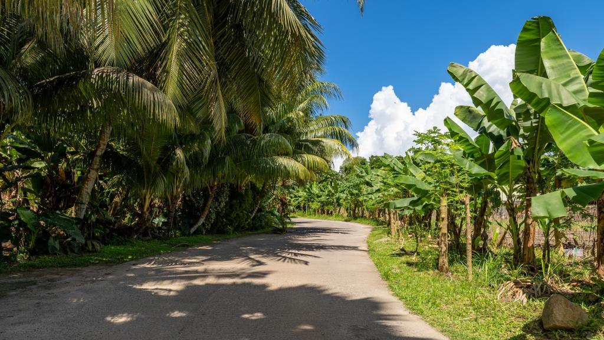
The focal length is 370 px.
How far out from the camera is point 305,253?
10.9 meters

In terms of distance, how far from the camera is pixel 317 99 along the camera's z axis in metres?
21.4

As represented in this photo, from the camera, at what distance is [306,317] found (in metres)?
4.61

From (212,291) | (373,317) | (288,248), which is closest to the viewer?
(373,317)

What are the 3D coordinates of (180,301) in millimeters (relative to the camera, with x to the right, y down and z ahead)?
(-1693, 1824, 5152)

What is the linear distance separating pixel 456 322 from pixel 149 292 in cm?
431

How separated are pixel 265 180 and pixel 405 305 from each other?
11.6m

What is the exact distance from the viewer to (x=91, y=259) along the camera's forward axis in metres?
7.95

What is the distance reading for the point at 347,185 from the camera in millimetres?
30141

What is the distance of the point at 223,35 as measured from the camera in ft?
30.1

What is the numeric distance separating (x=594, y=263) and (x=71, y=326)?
25.8 ft

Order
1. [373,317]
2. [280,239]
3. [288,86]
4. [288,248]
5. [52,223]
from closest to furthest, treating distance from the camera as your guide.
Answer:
[373,317] → [52,223] → [288,86] → [288,248] → [280,239]

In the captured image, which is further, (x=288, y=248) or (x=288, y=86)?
(x=288, y=248)

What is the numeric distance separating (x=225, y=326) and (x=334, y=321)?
50.8 inches

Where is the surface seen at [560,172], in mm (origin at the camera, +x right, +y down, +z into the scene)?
(4586, 47, 6586)

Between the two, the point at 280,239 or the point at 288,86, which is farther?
the point at 280,239

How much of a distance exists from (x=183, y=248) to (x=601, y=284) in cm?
981

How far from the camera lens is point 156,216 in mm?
13859

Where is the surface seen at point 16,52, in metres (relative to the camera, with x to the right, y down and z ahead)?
(-5.29, -2.18, 6.86)

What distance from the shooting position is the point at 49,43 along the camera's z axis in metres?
6.38

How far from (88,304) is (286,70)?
18.6 ft

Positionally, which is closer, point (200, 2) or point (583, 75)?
point (583, 75)

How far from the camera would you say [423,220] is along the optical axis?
44.2 ft
